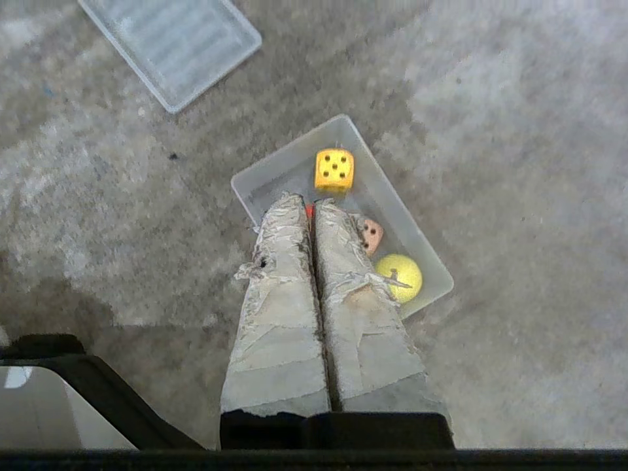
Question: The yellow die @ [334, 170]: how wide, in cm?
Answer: About 5.3 cm.

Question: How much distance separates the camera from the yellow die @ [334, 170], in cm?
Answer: About 57.4 cm.

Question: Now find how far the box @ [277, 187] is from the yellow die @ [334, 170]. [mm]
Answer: About 97 mm.

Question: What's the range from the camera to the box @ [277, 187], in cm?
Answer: About 62.9 cm.

